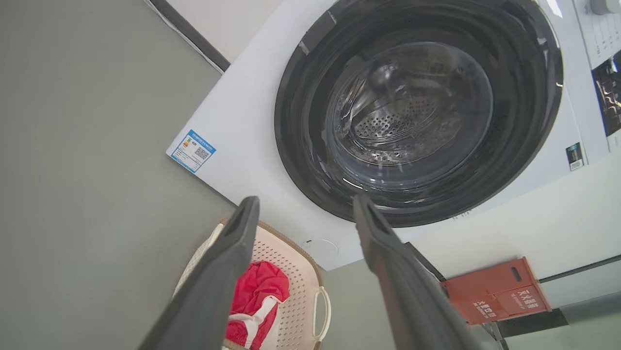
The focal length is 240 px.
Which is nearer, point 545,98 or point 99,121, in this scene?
point 545,98

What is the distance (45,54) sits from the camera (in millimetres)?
522

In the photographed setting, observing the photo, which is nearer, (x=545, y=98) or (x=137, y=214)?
(x=545, y=98)

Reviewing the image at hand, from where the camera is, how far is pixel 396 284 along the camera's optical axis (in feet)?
0.239

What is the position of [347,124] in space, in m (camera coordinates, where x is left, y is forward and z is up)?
(-0.083, 0.521, 0.134)

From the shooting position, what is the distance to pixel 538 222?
143.5cm

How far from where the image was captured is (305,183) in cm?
55.9

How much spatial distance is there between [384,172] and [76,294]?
0.643 m

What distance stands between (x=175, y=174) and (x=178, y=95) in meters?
0.322

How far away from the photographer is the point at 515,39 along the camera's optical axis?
34.7cm

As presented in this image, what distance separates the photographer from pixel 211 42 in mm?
1029

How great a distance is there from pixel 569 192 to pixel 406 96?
1.444 metres

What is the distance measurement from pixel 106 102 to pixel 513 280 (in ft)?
8.211

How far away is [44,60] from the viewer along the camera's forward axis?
51.5cm

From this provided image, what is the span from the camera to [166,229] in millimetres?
539

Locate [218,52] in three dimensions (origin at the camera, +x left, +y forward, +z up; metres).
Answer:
(0.406, 1.049, 0.592)

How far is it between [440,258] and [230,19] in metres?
1.974

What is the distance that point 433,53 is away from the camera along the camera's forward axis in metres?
0.399

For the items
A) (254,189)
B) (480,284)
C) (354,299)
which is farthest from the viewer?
(480,284)

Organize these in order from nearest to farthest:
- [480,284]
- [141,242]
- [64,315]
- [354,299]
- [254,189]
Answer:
[64,315]
[141,242]
[254,189]
[354,299]
[480,284]

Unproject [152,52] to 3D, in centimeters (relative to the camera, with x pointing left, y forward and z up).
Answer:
(53.1, 78.6, 45.1)

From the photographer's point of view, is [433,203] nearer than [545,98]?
No

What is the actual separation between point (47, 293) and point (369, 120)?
2.118 ft
